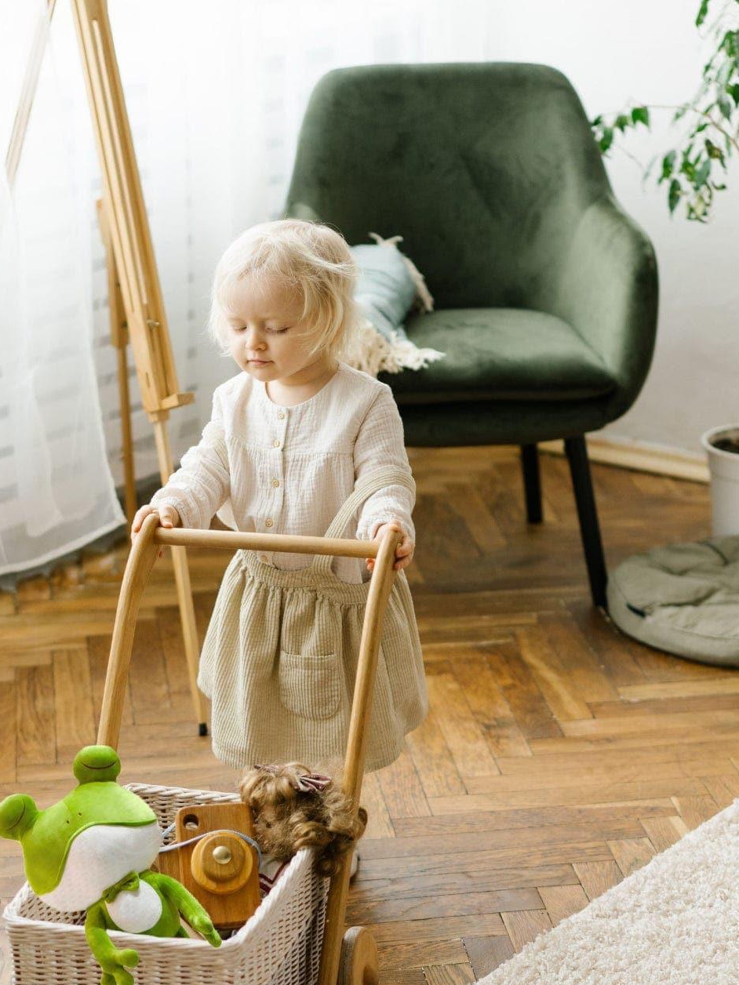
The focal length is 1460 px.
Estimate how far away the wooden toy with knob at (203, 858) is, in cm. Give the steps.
Endpoints: (219, 802), (220, 929)
Actual size ≈ 12.7 cm
Size in the image = √((220 - 219)² + (929 - 802)²) = 127 px
Depth = focal length · actual size / size in the image = 1460 · 12.7 / 127 = 146.0 cm
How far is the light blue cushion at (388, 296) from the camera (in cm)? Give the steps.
Endpoints: (384, 243), (384, 337)
Actual size ≈ 17.2 cm
Size in the image = 337 - 243 = 94 px
Depth = focal length · actual size / size in the image = 1460 · 17.2 / 94 = 267.1 cm
